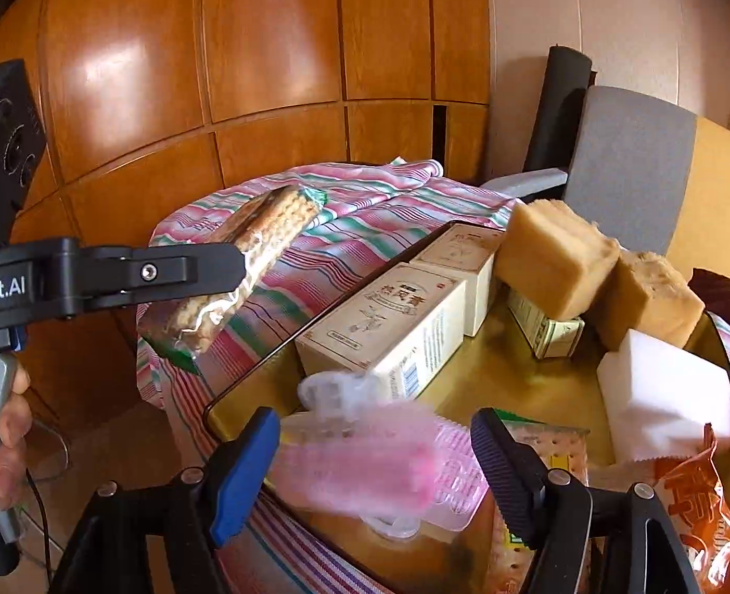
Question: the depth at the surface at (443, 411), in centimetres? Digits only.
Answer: 17.4

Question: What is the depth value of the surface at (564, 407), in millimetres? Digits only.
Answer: 162

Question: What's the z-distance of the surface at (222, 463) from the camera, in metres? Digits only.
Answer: 0.073

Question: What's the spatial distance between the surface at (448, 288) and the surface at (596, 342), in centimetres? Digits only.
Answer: 13.8

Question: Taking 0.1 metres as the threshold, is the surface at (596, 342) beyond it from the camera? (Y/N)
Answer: Y

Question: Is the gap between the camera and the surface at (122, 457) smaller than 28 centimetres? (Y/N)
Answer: N

